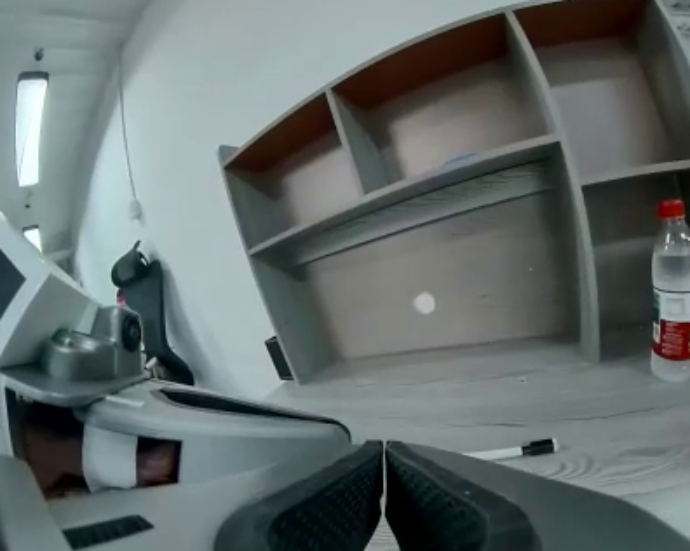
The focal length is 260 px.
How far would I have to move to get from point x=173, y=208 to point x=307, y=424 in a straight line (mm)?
Around 1254mm
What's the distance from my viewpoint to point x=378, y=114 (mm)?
Around 515mm
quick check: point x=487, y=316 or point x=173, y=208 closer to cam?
Point x=487, y=316
